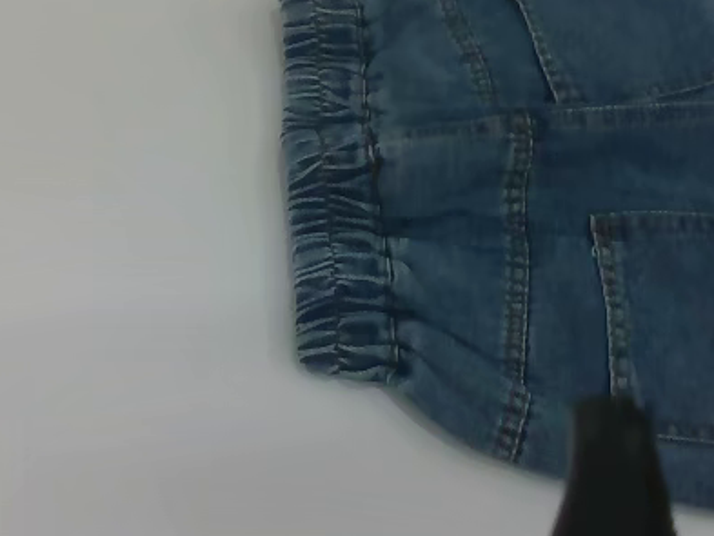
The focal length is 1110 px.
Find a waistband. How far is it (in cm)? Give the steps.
Pixel: (337, 178)
Edge pixels: (287, 172), (374, 166)
Apparent size = sqrt((374 - 287)**2 + (172 - 166)**2) = 87 px
Real size ~ 4.1 cm
Depth = focal length * real size / apparent size = 1110 * 4.1 / 87 = 52.3 cm
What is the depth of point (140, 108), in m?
0.56
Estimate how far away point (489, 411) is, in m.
0.47
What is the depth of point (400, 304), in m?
0.49
